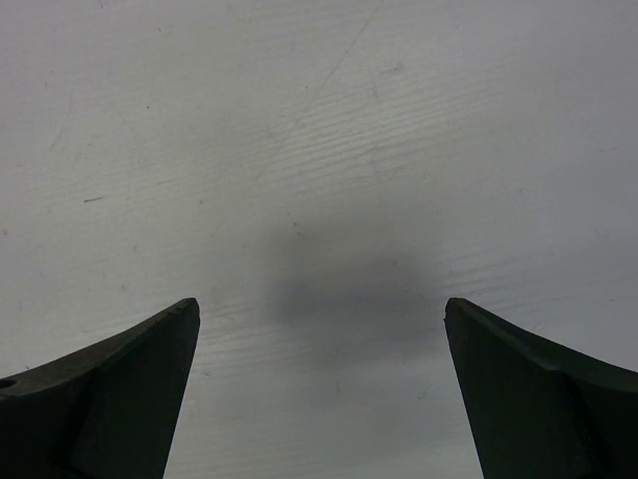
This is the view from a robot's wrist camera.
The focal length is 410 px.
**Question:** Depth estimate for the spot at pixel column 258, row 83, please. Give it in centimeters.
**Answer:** About 17.9 cm.

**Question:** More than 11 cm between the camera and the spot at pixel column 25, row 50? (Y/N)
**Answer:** Y

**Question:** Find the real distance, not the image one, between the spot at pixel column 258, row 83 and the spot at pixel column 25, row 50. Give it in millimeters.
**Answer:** About 106 mm apart.

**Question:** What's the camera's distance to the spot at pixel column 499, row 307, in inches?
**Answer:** Depth: 7.1 in.

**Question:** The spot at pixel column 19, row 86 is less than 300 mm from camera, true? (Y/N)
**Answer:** Y

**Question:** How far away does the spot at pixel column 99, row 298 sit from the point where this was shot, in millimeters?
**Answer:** It's about 197 mm away.

